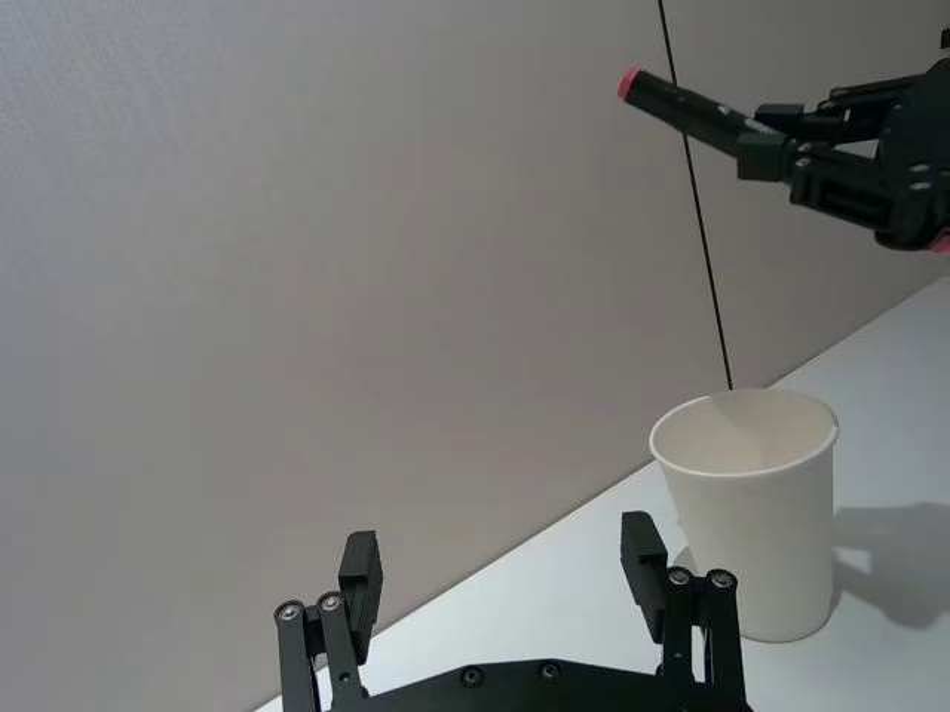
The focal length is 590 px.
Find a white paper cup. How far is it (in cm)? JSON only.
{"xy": [744, 456], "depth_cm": 33.0}
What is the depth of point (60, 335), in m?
0.290
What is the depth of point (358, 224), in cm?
35.3
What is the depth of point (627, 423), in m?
0.472
